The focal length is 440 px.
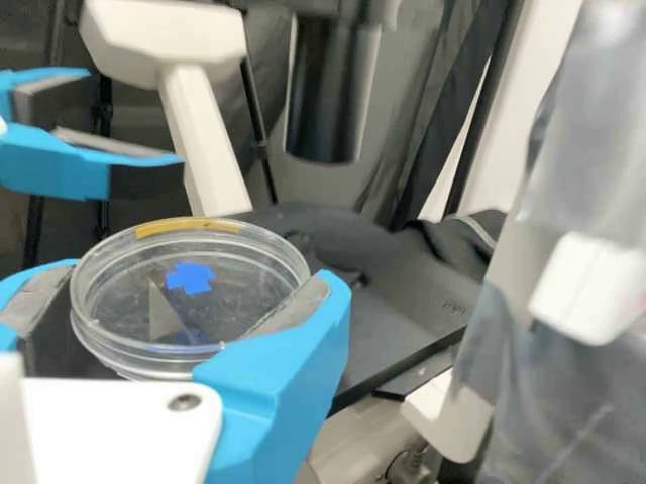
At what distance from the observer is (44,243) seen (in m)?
0.870

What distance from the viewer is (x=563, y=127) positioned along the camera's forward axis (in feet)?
0.405

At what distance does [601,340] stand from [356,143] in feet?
0.559

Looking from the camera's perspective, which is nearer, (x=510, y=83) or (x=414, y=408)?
(x=414, y=408)

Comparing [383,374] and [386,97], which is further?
[386,97]

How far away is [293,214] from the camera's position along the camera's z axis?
0.370 meters

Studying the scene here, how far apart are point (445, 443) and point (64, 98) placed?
368 mm

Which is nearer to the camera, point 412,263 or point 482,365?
point 482,365

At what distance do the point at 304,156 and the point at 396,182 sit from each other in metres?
0.913

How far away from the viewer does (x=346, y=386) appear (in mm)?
216

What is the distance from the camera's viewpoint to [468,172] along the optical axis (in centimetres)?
107.2

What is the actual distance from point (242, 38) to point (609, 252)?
1.325 feet

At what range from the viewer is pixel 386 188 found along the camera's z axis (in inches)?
44.47

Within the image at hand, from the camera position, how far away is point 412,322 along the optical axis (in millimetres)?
261

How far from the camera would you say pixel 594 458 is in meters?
0.146

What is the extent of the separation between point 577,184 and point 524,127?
952 mm

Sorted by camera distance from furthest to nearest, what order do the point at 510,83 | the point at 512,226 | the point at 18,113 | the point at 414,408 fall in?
the point at 510,83, the point at 18,113, the point at 414,408, the point at 512,226

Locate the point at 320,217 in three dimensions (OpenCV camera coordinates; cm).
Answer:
(-0.6, -2.1, 37.1)

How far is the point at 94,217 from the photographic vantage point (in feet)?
2.973

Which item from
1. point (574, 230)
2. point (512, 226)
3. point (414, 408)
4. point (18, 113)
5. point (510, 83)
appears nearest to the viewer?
point (574, 230)

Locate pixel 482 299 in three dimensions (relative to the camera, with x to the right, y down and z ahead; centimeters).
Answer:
(6.1, 2.3, 17.4)

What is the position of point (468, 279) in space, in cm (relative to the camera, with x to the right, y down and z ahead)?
(9.9, 2.7, 30.9)

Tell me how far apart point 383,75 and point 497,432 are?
0.895 metres
